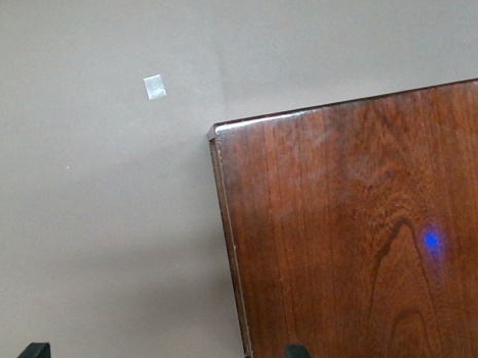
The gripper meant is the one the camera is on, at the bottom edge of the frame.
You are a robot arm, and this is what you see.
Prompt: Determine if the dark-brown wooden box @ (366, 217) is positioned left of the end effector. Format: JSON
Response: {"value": false}

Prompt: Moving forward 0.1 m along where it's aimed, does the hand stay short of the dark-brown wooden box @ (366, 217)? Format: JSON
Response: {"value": true}

